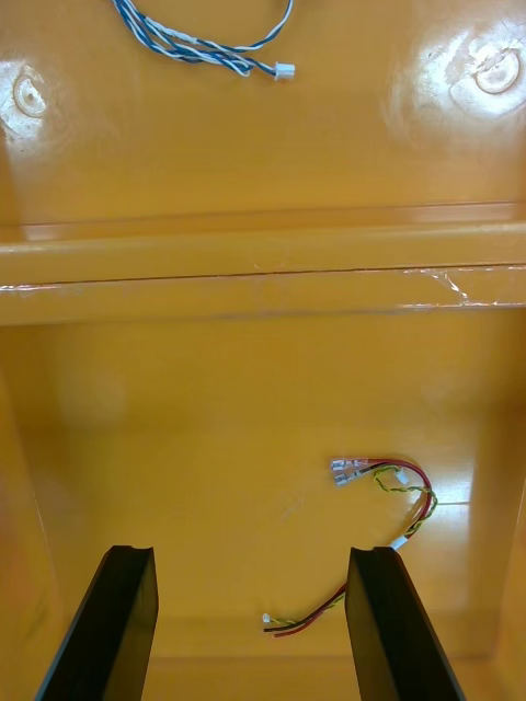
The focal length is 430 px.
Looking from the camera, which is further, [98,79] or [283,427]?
[283,427]

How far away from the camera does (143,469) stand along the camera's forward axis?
26.0 cm

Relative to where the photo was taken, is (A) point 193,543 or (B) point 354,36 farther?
(A) point 193,543

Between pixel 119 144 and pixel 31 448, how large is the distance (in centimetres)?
17.9

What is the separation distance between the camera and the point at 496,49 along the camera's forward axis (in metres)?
0.185

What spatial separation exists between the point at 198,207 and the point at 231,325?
61 mm

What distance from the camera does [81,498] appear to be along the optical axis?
0.268 meters

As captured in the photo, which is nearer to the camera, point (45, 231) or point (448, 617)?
point (45, 231)

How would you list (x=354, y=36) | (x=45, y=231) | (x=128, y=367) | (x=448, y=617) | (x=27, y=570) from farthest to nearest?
(x=448, y=617) → (x=27, y=570) → (x=128, y=367) → (x=45, y=231) → (x=354, y=36)

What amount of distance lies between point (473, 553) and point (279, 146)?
0.892ft

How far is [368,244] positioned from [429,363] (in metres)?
0.108

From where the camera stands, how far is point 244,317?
0.161m

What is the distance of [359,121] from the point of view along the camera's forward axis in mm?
195

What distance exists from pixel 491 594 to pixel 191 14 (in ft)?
1.230

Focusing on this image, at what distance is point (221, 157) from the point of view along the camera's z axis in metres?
0.202

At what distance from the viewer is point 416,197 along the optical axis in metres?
0.206

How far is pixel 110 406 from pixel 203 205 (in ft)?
0.404

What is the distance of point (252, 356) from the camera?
0.769 ft

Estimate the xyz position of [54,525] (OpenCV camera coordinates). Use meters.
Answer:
(-0.128, 0.112, 0.275)

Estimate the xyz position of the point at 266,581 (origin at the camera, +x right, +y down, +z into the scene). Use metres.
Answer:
(0.009, 0.154, 0.286)

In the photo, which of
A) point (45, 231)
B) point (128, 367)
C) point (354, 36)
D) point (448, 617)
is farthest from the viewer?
point (448, 617)

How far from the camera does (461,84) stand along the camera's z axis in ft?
0.622

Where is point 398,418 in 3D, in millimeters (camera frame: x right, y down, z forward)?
(82, 39, 245)
